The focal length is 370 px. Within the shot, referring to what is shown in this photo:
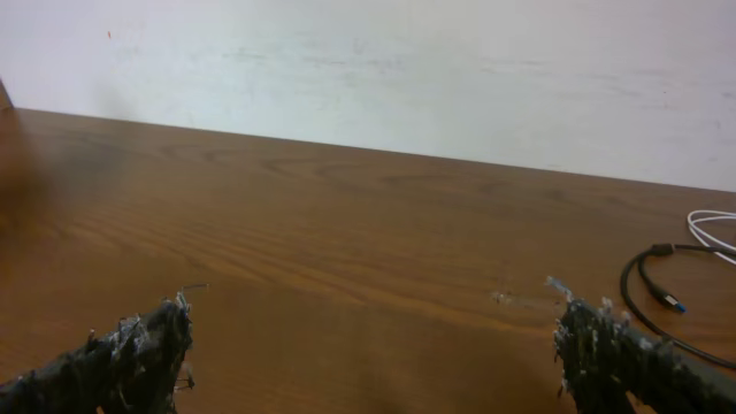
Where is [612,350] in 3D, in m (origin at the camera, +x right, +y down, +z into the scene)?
(0.050, 0.029, 0.074)

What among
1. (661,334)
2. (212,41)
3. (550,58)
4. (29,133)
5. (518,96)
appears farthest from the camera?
(29,133)

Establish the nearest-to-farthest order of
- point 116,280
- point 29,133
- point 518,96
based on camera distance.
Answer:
point 116,280 < point 518,96 < point 29,133

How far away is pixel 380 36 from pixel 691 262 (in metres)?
0.476

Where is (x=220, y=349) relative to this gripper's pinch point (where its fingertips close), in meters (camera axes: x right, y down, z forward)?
(-0.114, 0.079, 0.199)

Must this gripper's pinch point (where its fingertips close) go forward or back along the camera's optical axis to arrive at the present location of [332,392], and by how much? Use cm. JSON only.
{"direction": "forward", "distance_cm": 16.8}

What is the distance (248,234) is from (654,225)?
0.482 metres

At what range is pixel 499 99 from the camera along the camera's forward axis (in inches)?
21.64

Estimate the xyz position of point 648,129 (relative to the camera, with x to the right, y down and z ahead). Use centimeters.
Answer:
(39.4, -10.6, 51.4)

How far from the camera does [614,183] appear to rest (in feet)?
1.766

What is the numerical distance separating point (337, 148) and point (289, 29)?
0.667ft

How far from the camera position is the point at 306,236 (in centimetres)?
42.4

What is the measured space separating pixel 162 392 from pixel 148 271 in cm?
33.3

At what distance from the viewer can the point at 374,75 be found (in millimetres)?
584

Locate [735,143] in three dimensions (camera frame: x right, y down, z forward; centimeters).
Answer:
(49.3, -8.3, 49.3)

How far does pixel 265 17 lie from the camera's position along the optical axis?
23.20 inches

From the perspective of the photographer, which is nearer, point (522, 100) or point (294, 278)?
point (294, 278)

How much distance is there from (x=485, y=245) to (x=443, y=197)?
0.368 ft

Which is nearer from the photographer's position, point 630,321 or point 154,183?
point 630,321

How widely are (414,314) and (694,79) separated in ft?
1.576

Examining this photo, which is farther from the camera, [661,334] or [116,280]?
[116,280]

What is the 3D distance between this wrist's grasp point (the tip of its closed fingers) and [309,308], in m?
0.247

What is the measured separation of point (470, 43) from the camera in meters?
0.524

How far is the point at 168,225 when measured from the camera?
0.441 metres

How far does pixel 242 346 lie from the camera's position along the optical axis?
29.5 centimetres

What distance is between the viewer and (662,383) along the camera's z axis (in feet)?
0.205

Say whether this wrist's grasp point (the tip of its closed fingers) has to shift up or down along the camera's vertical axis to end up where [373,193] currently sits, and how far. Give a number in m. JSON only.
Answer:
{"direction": "up", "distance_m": 0.051}
